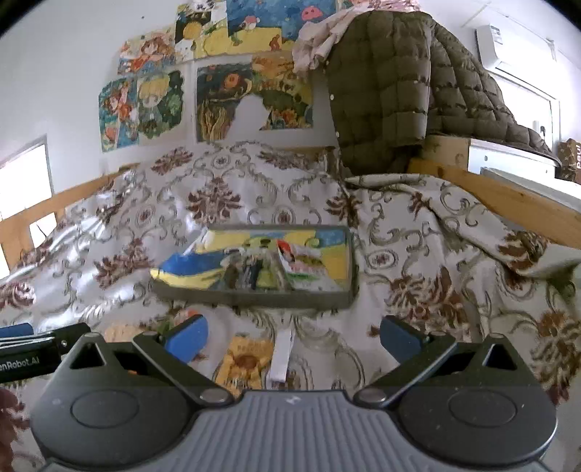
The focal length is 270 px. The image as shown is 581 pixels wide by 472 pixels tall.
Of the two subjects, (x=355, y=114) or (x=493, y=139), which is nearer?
(x=493, y=139)

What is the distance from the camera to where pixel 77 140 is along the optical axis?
1.025 metres

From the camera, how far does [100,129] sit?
102.2 cm

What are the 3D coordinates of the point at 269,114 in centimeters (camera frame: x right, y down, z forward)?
(-10.7, -61.2, 108.0)

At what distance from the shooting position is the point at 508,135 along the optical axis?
51.2 centimetres

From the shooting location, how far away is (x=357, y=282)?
1.373ft

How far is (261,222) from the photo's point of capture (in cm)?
67.7

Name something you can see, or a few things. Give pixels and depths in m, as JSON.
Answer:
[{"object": "wooden rail", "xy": [508, 203], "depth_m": 0.329}, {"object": "large blue-and-yellow bag", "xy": [196, 269], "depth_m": 0.538}]

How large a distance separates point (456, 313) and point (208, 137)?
1.177 meters

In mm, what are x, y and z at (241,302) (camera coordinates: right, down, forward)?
(-84, 79, 422)

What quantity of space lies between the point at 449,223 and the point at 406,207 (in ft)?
0.452

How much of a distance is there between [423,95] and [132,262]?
0.829 m

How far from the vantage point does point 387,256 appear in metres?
0.474

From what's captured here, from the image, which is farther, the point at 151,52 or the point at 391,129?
the point at 151,52

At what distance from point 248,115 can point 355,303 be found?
1015mm

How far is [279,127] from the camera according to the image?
1.108 m

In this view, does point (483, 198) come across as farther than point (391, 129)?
No

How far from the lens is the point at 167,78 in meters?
0.966
